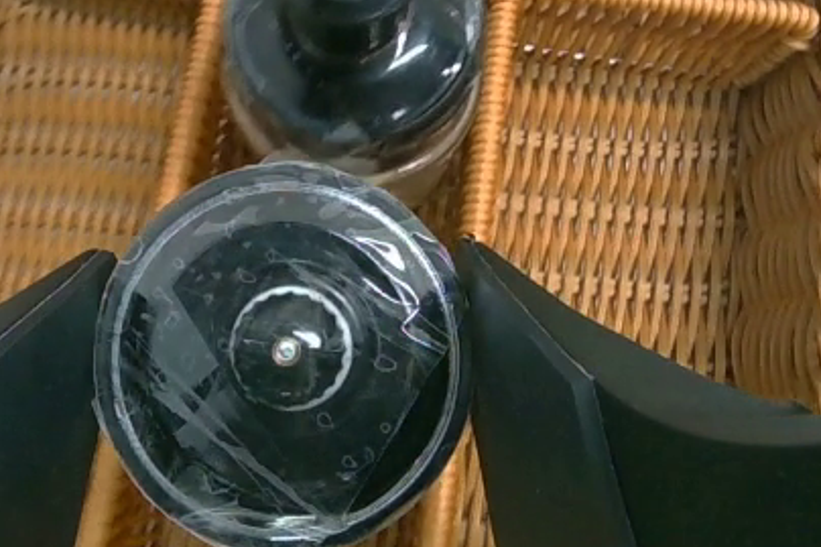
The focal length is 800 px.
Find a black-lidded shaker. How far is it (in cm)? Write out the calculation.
Location: (277, 377)
Edges: (148, 496), (419, 224)
Apparent size = sqrt((419 - 148)**2 + (496 - 224)**2) = 384 px
Physical size ~ 6.2 cm
Distance from the camera = focal length * physical size / apparent size = 800 * 6.2 / 384 = 12.9 cm
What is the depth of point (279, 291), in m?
0.130
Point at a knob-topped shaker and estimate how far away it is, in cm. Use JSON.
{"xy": [350, 45], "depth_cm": 15.1}
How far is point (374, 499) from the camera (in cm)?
12.5
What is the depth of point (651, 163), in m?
0.265
